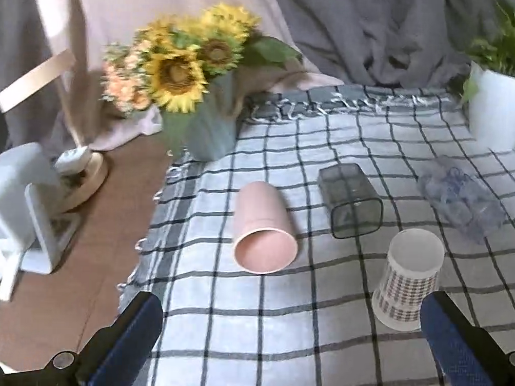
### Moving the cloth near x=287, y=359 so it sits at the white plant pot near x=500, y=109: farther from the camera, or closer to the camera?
Farther.

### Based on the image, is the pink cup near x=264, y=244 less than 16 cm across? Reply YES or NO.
YES.

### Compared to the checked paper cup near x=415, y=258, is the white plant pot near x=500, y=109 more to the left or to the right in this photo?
Right.

